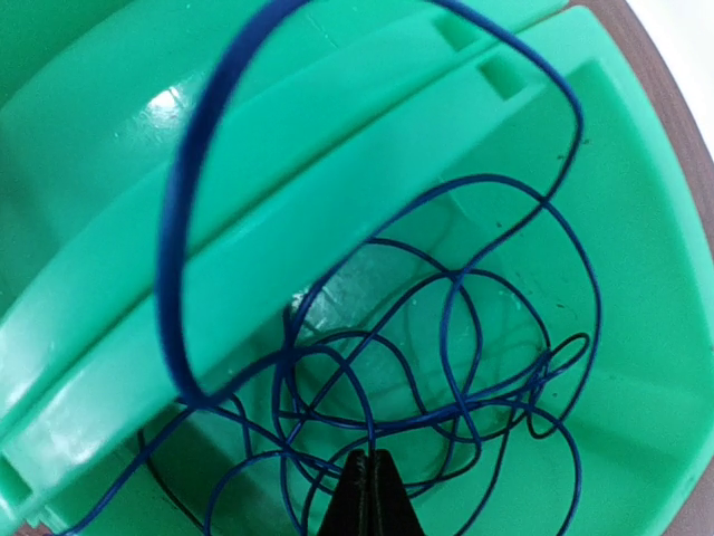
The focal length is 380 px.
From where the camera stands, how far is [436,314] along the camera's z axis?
0.414ft

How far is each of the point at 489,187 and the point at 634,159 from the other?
0.05 meters

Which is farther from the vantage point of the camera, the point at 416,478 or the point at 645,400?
the point at 416,478

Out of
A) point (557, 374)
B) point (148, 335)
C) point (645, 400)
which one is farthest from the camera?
point (557, 374)

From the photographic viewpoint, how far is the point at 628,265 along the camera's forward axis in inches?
3.05

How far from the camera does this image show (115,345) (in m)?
0.03

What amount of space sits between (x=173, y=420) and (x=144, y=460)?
0.02 metres

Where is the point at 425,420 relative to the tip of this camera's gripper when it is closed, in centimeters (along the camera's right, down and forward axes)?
(2.0, -0.1, 3.0)

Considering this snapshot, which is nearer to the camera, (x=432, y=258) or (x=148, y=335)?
(x=148, y=335)

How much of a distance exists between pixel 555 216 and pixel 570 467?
7.8 centimetres

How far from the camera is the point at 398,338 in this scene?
0.403ft

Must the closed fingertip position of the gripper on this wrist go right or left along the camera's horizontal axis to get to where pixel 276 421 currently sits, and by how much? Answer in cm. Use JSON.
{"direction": "left", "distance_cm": 2.9}

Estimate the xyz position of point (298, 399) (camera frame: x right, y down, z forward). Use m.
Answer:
(-0.020, 0.042, 0.113)

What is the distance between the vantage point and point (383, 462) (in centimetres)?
8.2

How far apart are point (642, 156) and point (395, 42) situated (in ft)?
0.17

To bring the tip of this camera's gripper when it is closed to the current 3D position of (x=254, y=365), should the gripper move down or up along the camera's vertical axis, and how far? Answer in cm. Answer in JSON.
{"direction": "up", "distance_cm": 2.4}

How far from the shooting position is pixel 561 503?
0.281 ft

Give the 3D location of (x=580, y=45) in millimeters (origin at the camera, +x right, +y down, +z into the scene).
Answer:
(39, -39, 52)

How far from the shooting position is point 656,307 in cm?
7.6

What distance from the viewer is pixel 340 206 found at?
1.62 inches

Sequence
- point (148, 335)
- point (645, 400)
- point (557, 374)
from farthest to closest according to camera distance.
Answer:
1. point (557, 374)
2. point (645, 400)
3. point (148, 335)

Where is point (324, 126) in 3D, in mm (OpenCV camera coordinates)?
(-4, -16, 42)

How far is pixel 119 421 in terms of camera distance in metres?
0.03

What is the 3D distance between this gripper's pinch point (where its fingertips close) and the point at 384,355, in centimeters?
3.9

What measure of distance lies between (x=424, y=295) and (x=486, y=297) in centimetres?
2.5

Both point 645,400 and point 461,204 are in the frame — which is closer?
point 645,400

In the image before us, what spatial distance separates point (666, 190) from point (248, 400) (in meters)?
0.12
